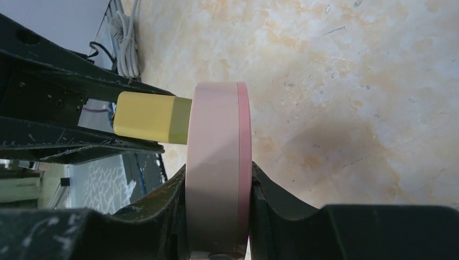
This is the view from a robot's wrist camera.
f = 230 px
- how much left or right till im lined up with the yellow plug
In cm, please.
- 3.9 centimeters left
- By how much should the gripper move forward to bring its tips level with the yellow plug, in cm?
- 0.9 centimeters
